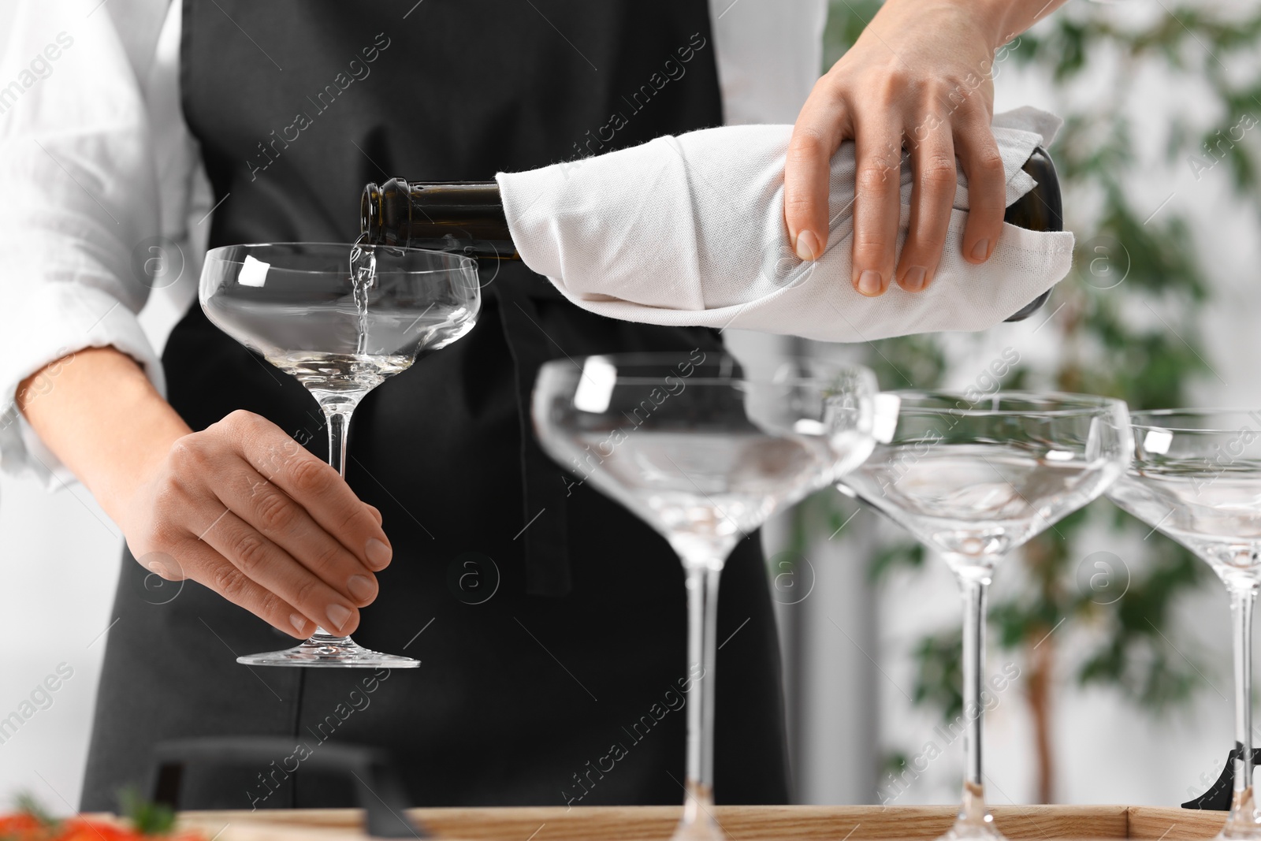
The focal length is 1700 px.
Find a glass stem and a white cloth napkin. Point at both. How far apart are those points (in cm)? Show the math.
Glass stem: pixel (338, 463), depth: about 75.3 cm
White cloth napkin: pixel (741, 239), depth: about 64.2 cm
Gap in the image plane: about 19.2 cm
Depth gap = 75.3 - 64.2 = 11.1 cm
Total distance = sqrt(gap in the image plane^2 + depth gap^2) = sqrt(19.2^2 + 11.1^2) = 22.2 cm
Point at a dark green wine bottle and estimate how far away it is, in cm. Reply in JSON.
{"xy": [491, 237], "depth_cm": 69.2}
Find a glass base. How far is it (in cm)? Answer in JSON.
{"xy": [329, 655], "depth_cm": 70.2}
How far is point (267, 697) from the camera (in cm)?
88.9
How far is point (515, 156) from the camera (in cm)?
92.3
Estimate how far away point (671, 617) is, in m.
0.92
